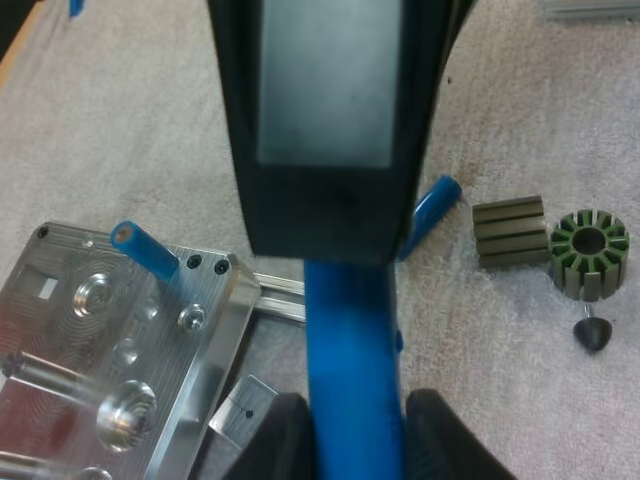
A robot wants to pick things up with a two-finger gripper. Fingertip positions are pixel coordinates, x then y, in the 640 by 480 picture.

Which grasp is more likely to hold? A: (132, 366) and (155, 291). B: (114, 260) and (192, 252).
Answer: B

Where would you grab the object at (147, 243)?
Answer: [[131, 281], [173, 231]]

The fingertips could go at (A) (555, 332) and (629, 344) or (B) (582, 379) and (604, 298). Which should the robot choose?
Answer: A

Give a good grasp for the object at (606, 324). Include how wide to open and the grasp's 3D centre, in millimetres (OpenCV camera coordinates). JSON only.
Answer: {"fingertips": [[552, 334], [632, 342]], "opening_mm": 41, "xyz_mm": [146, 49, 345]}

